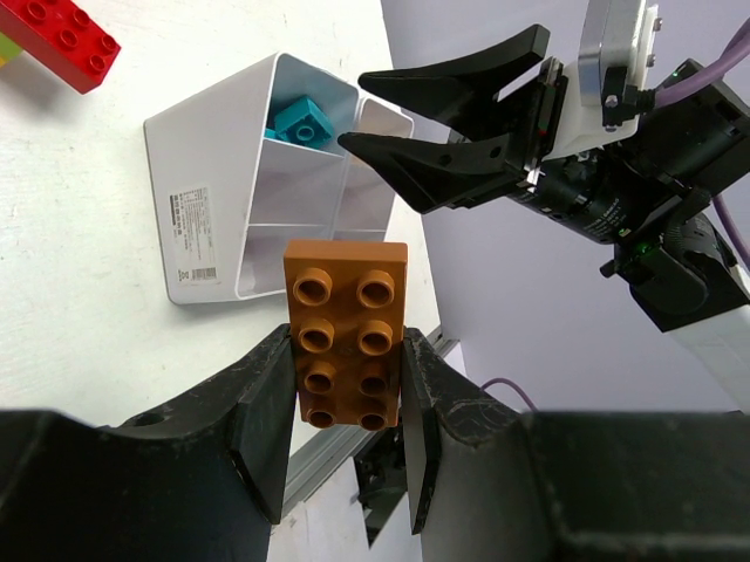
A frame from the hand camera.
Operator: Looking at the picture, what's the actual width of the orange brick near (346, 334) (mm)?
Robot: 31mm
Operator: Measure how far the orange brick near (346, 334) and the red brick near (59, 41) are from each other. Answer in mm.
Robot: 233mm
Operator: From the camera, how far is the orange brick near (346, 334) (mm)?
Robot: 127mm
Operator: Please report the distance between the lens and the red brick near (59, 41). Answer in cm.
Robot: 23.5cm
